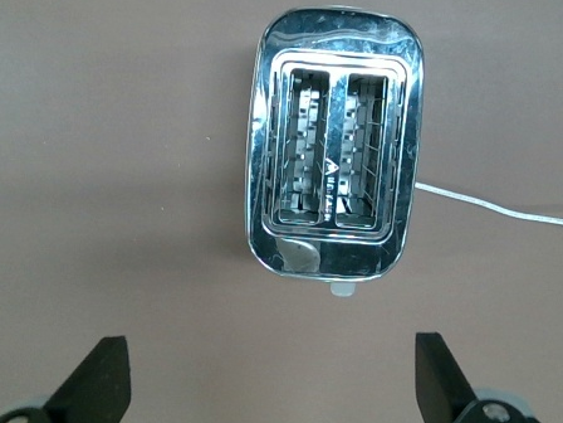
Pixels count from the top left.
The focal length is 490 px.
**Question:** need width of the toaster @ <336, 157>
[A] 0.16 m
[B] 0.09 m
**Answer:** A

**Question:** I'm curious how long the toaster @ <336, 157> is.
[A] 0.25 m
[B] 0.36 m
[C] 0.17 m
**Answer:** A

